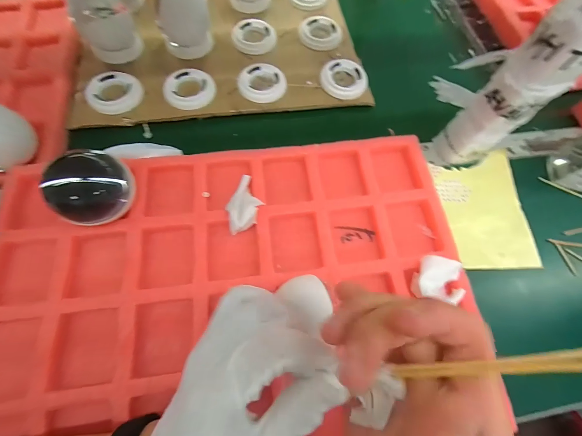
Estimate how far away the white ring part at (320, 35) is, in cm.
45.0
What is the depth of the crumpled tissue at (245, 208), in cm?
30.9
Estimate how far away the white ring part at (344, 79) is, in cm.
41.5
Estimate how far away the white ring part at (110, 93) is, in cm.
37.6
